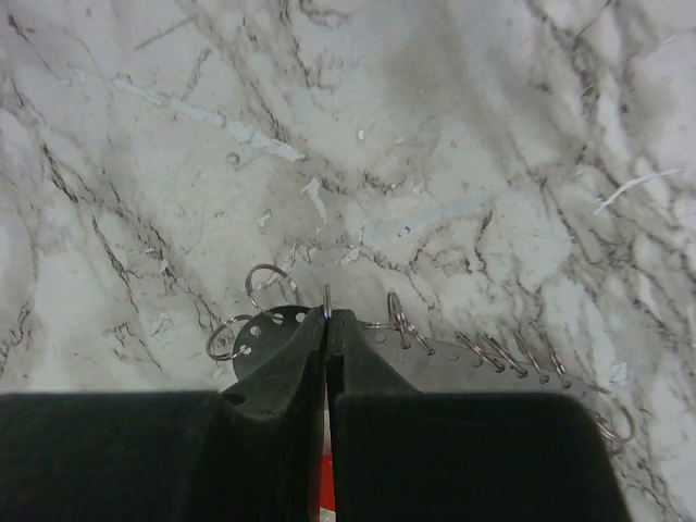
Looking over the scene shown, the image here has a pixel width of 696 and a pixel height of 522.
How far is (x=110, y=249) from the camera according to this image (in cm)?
19.5

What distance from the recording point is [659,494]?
0.623ft

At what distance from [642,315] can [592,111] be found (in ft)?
0.305

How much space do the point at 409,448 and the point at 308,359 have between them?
6.6 centimetres

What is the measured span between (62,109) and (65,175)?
30mm

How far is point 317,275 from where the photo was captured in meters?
0.192

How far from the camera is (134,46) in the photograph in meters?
0.191

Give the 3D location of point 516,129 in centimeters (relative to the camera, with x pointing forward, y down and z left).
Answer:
(18.7, -5.8, -7.3)

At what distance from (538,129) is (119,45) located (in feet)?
0.629

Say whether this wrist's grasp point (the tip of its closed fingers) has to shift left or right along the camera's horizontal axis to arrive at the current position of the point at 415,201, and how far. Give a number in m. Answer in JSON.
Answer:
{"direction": "right", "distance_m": 0.036}

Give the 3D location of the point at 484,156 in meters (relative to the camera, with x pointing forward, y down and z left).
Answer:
(0.188, -0.047, -0.059)

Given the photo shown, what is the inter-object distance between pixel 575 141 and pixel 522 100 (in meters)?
0.030

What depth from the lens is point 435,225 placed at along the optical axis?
18.9cm

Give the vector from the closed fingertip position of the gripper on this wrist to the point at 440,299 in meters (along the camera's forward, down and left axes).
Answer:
(0.041, -0.002, -0.047)

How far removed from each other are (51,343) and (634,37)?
0.970 ft

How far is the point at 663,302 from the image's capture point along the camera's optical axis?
0.187 meters

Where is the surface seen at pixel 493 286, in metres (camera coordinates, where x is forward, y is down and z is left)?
(0.189, 0.010, -0.063)

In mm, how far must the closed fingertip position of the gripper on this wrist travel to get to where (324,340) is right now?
39

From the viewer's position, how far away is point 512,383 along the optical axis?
0.191m

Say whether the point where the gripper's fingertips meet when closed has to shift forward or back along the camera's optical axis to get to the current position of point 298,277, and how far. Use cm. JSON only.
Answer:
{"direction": "forward", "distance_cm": 4.3}

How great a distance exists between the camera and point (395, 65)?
0.616 feet

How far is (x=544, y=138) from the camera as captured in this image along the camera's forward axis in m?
0.187
